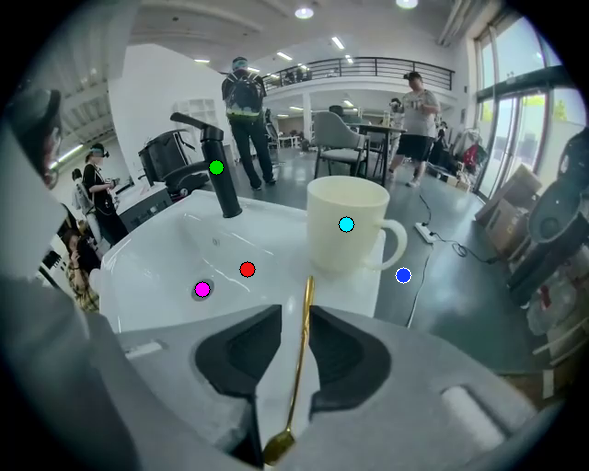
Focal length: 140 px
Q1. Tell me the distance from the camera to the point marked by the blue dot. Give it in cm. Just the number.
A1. 65.8

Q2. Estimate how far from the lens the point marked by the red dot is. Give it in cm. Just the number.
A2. 23.1

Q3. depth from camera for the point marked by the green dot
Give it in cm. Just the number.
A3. 21.3

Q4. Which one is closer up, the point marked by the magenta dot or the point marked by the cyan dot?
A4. point marked by the cyan dot

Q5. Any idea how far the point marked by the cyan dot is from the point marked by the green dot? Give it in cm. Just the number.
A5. 23.8

